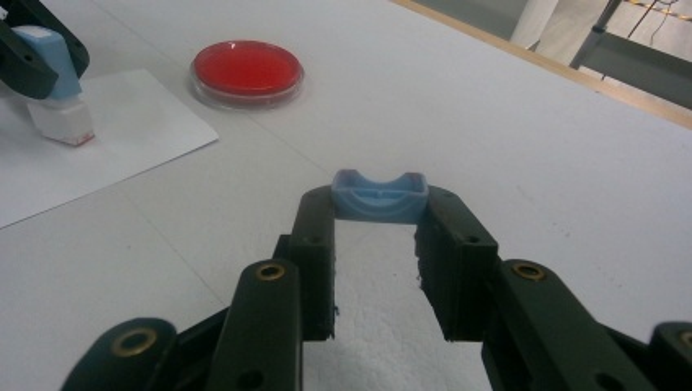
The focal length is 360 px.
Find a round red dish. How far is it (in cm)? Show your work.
Position in the image: (245, 70)
Edge pixels: (193, 74), (302, 74)
Apparent span = 302 − 193 = 109 px
Actual span ≈ 7.5 cm
Depth = focal length × actual span ÷ apparent span = 360 × 7.5 ÷ 109 = 24.8 cm
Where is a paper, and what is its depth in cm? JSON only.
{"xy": [147, 129], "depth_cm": 21.4}
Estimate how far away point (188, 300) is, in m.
0.14
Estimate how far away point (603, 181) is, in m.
0.25
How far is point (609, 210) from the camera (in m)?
0.23
